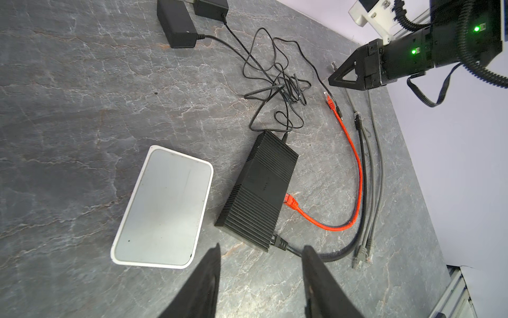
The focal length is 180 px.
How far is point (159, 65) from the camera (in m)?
0.233
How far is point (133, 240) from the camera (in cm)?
16.0
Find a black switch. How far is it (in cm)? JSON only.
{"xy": [258, 190], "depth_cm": 23.2}
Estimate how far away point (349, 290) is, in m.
0.301
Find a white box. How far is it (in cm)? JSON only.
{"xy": [162, 212], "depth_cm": 17.7}
